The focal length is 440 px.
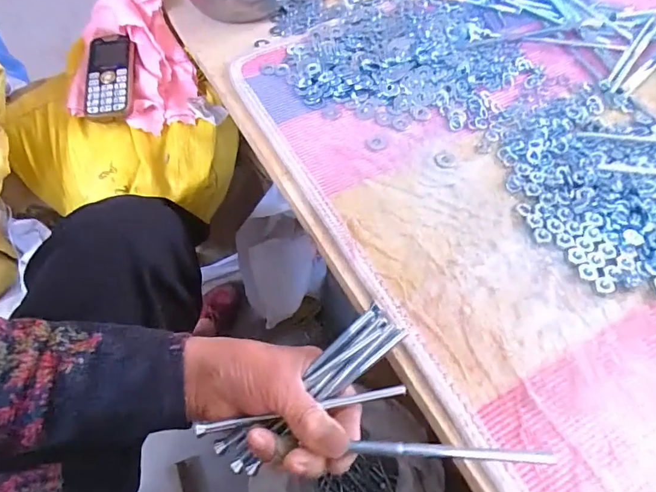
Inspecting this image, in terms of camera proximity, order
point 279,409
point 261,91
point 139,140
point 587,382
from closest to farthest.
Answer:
1. point 279,409
2. point 587,382
3. point 261,91
4. point 139,140

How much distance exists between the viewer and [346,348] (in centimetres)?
31.5

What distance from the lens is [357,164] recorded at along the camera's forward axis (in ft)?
1.38

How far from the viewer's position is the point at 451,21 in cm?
54.8

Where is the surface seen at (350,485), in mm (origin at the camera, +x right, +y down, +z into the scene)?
(30, 351, 689)

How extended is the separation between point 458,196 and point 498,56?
0.701 ft

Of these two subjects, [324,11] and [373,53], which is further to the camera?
[324,11]

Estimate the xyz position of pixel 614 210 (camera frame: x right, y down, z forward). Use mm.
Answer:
(239, -32, 395)

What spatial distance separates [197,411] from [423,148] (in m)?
0.31

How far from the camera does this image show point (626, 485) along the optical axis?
0.30 m

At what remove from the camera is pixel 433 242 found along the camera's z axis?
38.4 centimetres

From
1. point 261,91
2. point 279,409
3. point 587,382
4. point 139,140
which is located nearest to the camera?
point 279,409

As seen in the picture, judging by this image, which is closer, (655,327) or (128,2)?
(655,327)

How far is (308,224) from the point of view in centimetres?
39.0

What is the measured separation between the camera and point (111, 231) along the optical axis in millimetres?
399

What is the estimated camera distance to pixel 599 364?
13.52 inches

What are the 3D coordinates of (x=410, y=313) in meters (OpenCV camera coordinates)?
(0.061, 0.050, 0.350)

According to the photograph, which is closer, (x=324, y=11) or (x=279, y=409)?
(x=279, y=409)

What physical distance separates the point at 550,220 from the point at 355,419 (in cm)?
23.8

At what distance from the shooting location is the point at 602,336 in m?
0.35

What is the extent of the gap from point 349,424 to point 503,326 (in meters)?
0.14

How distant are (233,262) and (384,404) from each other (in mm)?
370

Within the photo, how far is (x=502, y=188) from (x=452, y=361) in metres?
0.18
